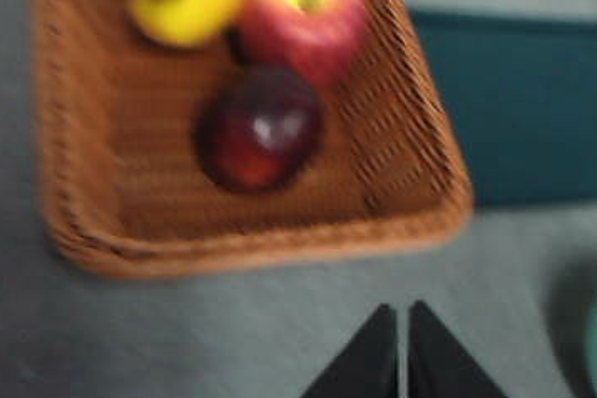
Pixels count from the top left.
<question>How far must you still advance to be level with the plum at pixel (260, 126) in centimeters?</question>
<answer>That'd be 22.8 cm.</answer>
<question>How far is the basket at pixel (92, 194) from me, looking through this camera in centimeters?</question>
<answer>It's about 33.1 cm away.</answer>
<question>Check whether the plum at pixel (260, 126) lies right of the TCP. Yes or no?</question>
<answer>No.</answer>
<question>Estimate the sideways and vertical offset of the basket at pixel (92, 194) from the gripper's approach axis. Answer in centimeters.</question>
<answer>The alignment correction needed for the basket at pixel (92, 194) in the gripper frame is 13.6 cm to the left and 6.6 cm down.</answer>
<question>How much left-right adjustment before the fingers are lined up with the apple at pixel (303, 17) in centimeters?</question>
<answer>Roughly 5.4 cm to the left for the apple at pixel (303, 17).</answer>
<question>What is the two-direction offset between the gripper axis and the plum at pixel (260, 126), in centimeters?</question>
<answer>To line the gripper up with the plum at pixel (260, 126) in its own frame, it should move 6.8 cm to the left and 4.5 cm down.</answer>
